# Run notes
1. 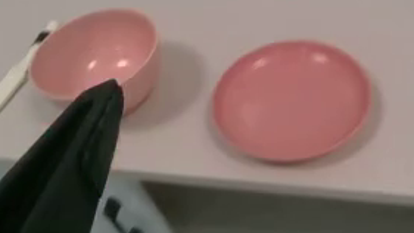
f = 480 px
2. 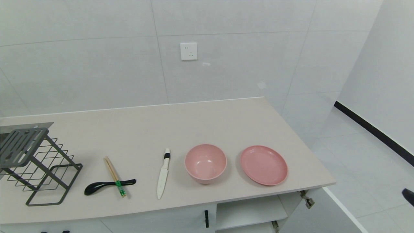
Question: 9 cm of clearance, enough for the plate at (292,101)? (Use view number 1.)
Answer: Nope.

